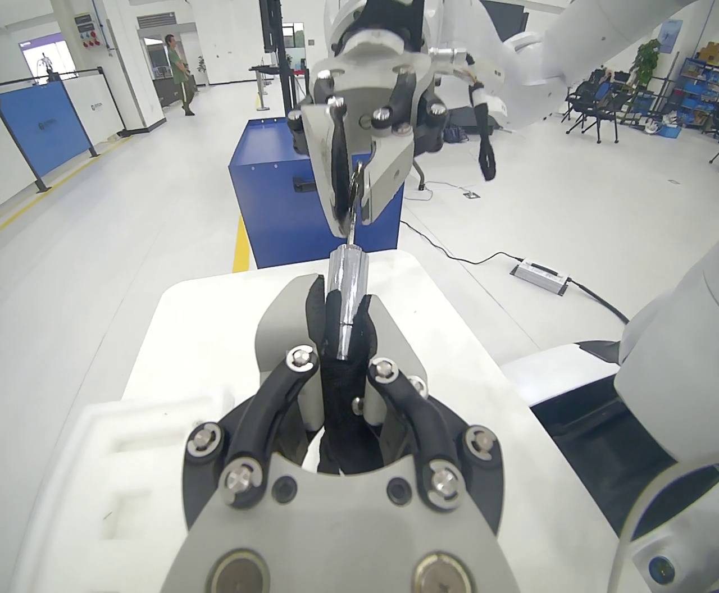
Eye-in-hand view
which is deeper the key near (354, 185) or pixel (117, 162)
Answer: pixel (117, 162)
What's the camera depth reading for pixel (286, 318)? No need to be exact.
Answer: 10 centimeters
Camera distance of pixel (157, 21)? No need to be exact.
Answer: 477 centimeters
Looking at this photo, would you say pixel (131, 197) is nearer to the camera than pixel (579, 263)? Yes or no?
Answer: no
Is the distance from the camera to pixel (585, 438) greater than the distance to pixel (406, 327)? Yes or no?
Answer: yes
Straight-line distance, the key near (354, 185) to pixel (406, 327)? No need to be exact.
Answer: 41 centimeters
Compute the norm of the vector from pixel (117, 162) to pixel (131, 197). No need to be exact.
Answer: 160 centimeters
